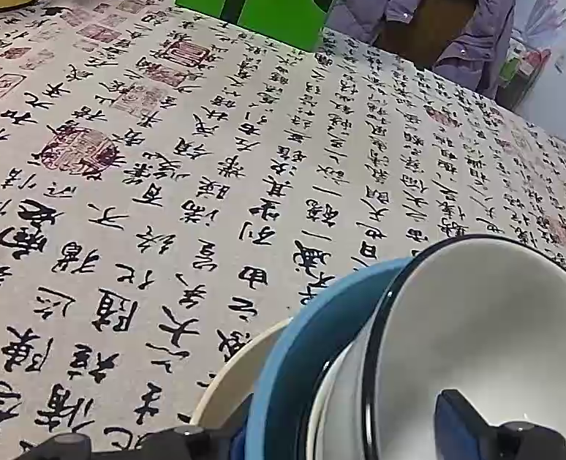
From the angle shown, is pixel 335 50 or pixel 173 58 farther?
pixel 335 50

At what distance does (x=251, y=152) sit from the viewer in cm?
37.9

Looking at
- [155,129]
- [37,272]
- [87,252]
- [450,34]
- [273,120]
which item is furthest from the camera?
[450,34]

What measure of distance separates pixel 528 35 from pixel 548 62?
1.148 ft

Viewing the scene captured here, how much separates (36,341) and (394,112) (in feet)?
1.400

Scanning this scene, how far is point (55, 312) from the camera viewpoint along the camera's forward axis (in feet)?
0.732

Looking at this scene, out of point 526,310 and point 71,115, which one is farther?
point 71,115

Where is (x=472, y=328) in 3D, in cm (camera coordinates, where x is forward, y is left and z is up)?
(15.6, -5.7, -3.0)

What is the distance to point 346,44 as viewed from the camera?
2.195 feet

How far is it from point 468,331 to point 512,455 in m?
0.065

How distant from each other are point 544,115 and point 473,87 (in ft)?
2.439

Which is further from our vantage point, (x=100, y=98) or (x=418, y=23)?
(x=418, y=23)

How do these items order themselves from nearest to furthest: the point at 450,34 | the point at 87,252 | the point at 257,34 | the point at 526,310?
the point at 526,310
the point at 87,252
the point at 257,34
the point at 450,34

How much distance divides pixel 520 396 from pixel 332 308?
0.071 m

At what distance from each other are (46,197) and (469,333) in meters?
0.226

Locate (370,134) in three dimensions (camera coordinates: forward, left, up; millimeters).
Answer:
(474, -76, 85)

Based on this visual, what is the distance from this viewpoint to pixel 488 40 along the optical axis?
1114mm

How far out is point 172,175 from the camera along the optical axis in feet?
1.077

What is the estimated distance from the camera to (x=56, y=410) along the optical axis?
18.8cm

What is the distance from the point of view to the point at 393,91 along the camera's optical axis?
0.590 meters

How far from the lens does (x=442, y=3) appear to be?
1.143 metres

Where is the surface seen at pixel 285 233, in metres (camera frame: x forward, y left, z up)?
(0.320, -0.001, -0.002)

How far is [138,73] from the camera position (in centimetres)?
41.9
